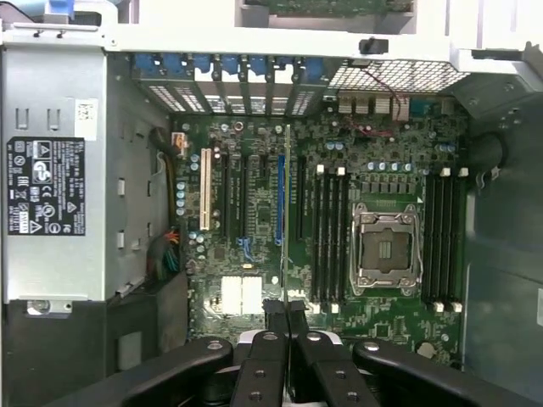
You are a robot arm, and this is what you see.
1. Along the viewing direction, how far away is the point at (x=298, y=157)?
0.363 m.
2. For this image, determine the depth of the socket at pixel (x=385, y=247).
0.368 m.
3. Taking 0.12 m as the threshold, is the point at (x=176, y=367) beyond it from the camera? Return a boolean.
False
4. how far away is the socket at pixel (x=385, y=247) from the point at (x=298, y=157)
0.138 m.
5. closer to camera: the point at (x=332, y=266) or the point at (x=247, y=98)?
The point at (x=247, y=98).
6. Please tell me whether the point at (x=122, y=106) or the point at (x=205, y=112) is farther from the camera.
The point at (x=205, y=112).
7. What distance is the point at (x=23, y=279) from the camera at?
0.217 m.
